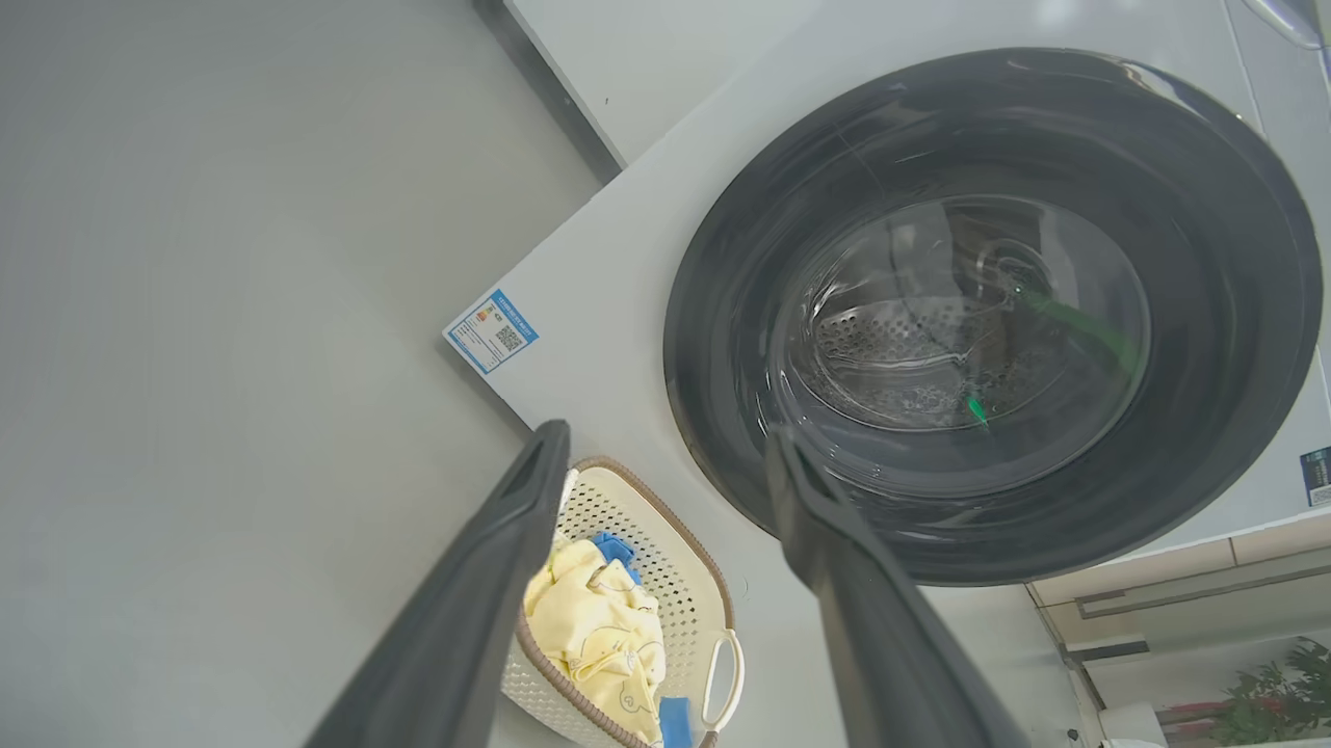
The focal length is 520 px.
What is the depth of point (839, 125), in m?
0.358
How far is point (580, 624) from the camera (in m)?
0.490
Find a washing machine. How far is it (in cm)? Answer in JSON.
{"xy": [954, 258], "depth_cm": 44.1}
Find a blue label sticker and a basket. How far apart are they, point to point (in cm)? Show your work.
Blue label sticker: at (492, 334), depth: about 57.6 cm
Basket: at (611, 505), depth: about 59.9 cm
Difference in the image plane: about 23.8 cm
Depth difference = 59.9 - 57.6 = 2.3 cm
Distance = sqrt(difference in the image plane^2 + depth difference^2) = sqrt(23.8^2 + 2.3^2) = 23.9 cm
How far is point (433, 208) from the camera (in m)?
0.724
